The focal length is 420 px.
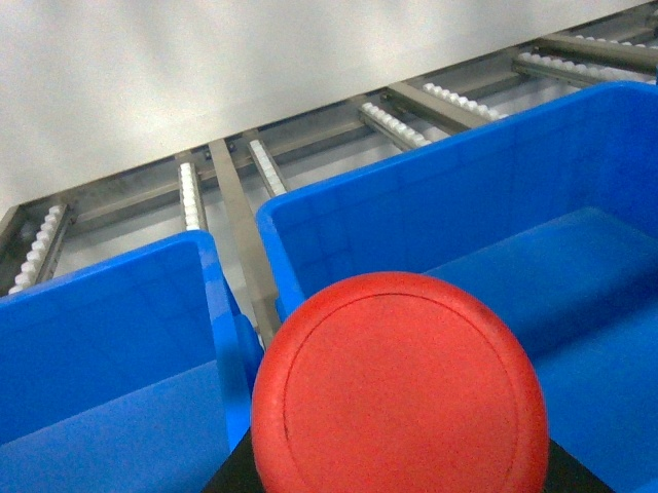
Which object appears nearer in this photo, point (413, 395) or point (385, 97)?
point (413, 395)

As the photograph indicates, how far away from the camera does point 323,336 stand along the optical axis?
7.2 centimetres

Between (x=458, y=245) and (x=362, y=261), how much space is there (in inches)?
4.85

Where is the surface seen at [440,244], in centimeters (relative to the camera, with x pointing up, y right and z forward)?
(1.3, 11.6, 47.5)

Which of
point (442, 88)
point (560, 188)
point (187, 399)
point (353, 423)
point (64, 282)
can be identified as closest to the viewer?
point (353, 423)

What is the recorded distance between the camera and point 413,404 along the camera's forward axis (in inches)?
2.69

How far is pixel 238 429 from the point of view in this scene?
21.5 centimetres

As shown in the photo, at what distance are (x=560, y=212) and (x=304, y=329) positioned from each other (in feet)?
1.752

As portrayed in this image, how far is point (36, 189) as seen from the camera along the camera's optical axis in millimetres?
889

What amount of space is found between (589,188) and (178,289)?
49.1 cm

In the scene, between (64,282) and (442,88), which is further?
(442,88)

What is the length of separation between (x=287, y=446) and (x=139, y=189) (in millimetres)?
998

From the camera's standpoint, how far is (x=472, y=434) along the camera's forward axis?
0.066 m

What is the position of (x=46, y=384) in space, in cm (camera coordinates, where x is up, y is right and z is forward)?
(-12.4, -28.3, 39.8)

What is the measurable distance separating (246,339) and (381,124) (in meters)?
0.748

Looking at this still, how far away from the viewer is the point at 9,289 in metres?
0.737

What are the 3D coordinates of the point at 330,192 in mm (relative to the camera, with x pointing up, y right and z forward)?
(60, -8, 388)

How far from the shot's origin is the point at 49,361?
0.385 meters

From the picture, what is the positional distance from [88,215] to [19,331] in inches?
25.53

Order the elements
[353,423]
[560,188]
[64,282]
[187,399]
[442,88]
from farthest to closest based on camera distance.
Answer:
[442,88] > [560,188] > [187,399] > [64,282] > [353,423]

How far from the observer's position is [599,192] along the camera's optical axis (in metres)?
0.506

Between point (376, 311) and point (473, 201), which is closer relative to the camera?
point (376, 311)

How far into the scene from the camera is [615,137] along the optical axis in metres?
0.462
